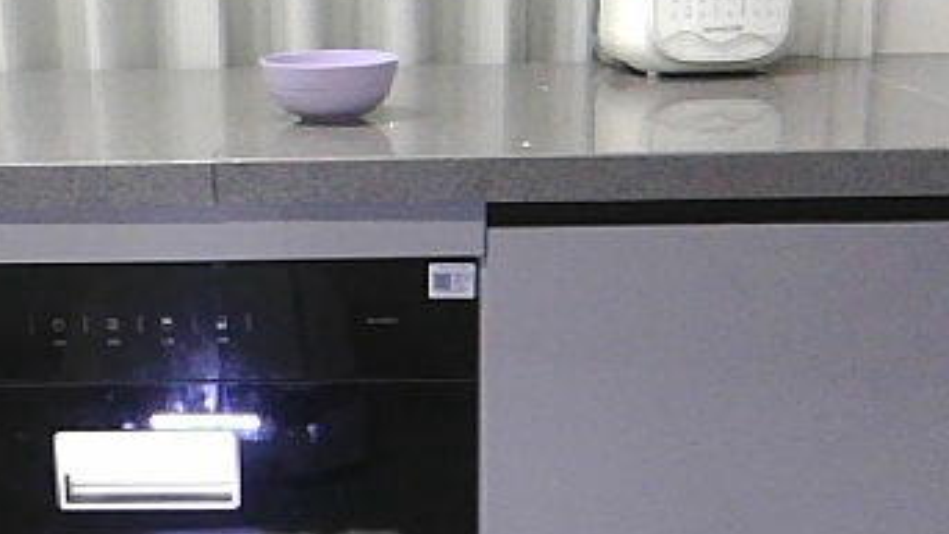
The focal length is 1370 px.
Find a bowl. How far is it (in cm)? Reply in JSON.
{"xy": [316, 84], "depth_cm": 124.5}
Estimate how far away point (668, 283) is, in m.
1.155
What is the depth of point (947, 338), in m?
1.173
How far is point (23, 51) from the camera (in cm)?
174.4
